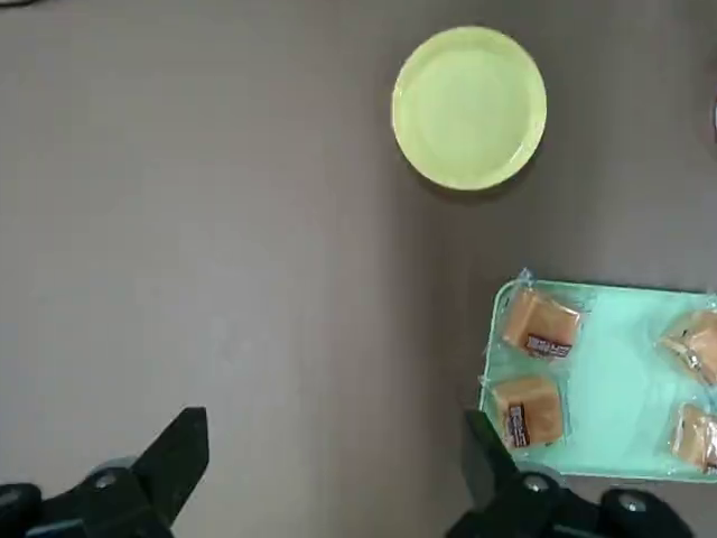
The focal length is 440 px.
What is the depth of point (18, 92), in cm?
50.3
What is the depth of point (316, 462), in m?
0.580
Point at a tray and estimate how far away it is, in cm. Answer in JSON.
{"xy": [611, 388], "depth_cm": 58.5}
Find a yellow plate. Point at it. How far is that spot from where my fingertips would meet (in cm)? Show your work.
Where the fingertips would meet: at (337, 416), depth ≈ 15.6 cm
Yellow plate: at (468, 107), depth ≈ 52.4 cm
Ahead = object depth - fingertip depth = 52.4 - 15.6 = 36.8 cm
Right of the fingertips ≈ 13.9 cm
Down from the fingertips ≈ -25.4 cm
Total distance = √(ahead² + right² + down²) = √(36.8² + 13.9² + (-25.4)²) = 46.8 cm
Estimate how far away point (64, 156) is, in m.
0.515
